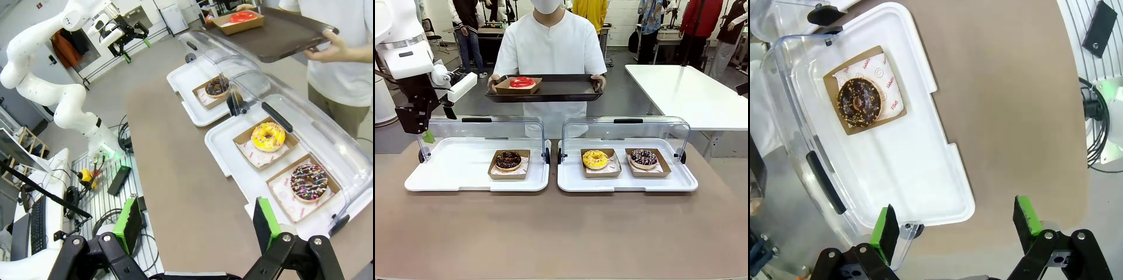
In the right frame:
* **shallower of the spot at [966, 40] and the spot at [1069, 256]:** The spot at [1069, 256]
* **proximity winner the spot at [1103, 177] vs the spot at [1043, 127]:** The spot at [1043, 127]
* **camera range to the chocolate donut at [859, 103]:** 381mm
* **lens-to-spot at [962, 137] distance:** 404mm
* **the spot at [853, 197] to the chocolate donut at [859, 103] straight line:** 245mm
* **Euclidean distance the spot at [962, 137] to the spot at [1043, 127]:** 155mm
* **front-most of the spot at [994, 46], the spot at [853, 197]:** The spot at [994, 46]
